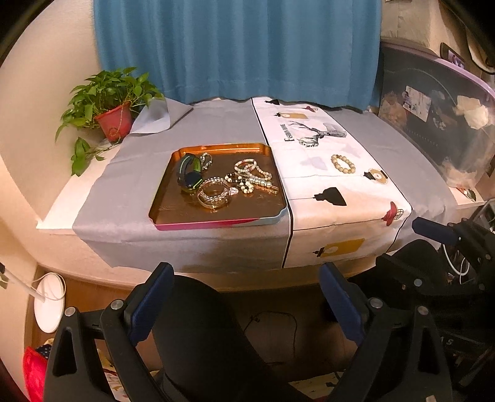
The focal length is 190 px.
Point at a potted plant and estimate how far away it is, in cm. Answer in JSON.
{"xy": [113, 119], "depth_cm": 50.5}
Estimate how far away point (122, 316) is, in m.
0.062
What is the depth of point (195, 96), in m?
0.720
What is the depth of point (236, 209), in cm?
34.8
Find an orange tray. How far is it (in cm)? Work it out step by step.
Pixel: (166, 198)
Edge pixels: (157, 189), (281, 182)
Apparent size = sqrt((281 - 157)^2 + (189 - 182)^2) = 124 px
Real size: about 26.3 cm
Depth = focal length * real size / apparent size = 190 * 26.3 / 124 = 40.3 cm
